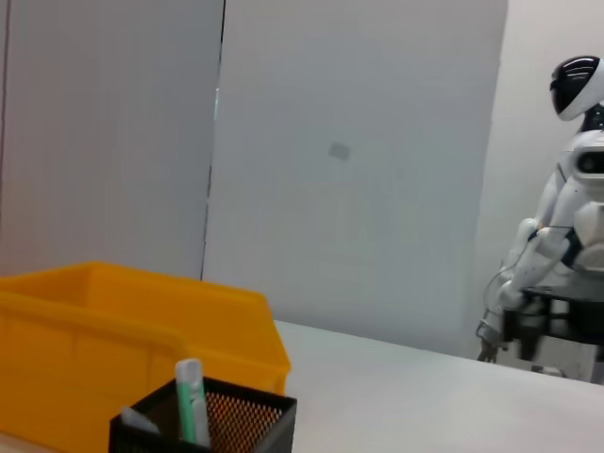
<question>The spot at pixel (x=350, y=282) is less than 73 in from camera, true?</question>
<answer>yes</answer>
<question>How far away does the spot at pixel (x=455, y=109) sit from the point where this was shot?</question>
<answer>31.4 in or so.</answer>
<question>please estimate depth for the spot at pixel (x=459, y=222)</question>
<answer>Maybe 32.0 in.</answer>
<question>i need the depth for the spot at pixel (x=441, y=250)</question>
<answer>Maybe 32.3 in.</answer>
